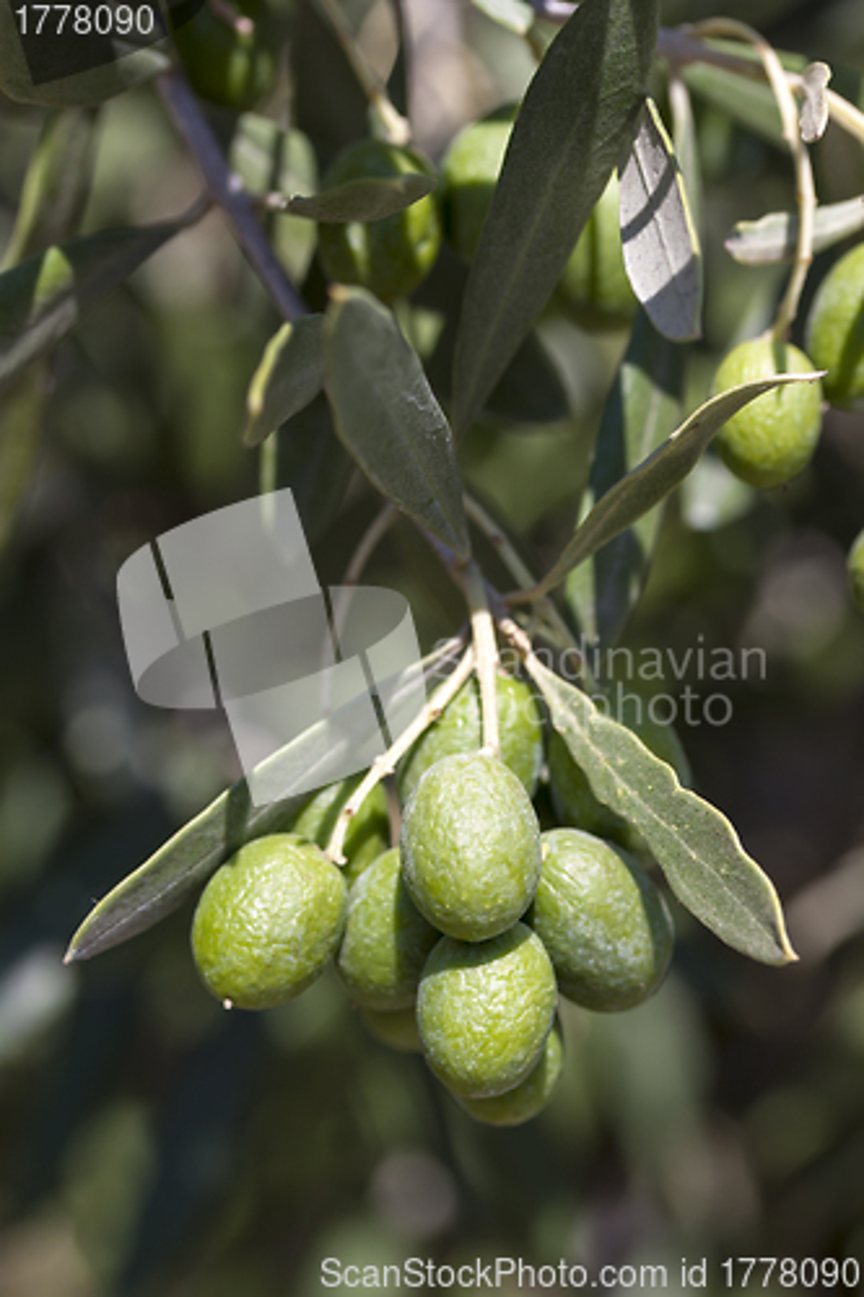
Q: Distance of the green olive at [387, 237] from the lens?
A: The depth of the green olive at [387, 237] is 21.2 centimetres.
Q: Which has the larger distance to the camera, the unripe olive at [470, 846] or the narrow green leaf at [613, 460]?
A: Of the unripe olive at [470, 846] and the narrow green leaf at [613, 460], the more distant from the viewpoint is the narrow green leaf.
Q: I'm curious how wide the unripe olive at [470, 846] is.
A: The real-world width of the unripe olive at [470, 846] is close to 1.5 centimetres.
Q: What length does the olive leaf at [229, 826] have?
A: The estimate for the length of the olive leaf at [229, 826] is 5.9 centimetres.
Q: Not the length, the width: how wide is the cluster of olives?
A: The span of the cluster of olives from edge to edge is 5.4 centimetres.
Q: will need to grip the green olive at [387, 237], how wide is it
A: From the image, the width of the green olive at [387, 237] is estimated at 1.7 centimetres.
